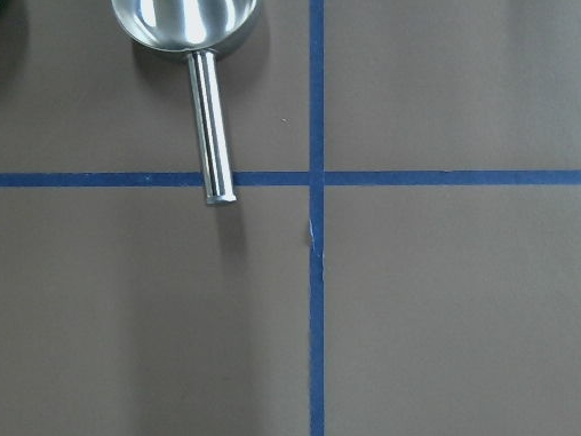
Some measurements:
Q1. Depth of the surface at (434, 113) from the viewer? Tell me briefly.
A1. Estimated at 36.1 cm.

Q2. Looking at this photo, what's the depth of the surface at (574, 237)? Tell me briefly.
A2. That's 35.8 cm.

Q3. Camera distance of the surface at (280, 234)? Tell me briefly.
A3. About 36.8 cm.

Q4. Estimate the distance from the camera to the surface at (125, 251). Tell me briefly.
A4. About 37.3 cm.

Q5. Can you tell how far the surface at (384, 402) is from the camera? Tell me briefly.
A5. Its depth is about 36.6 cm.

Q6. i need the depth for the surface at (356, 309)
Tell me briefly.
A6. 36.6 cm.

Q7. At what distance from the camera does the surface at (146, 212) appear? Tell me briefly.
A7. Maybe 37.2 cm.

